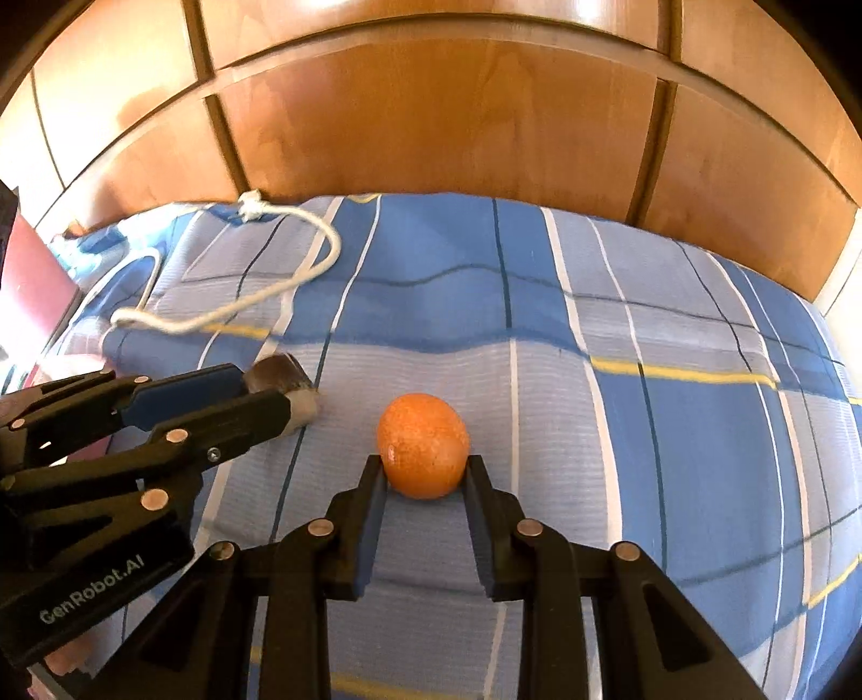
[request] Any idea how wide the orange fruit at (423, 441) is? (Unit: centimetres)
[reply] about 3.2 cm
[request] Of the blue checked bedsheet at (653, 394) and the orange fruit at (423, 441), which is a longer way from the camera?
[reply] the blue checked bedsheet
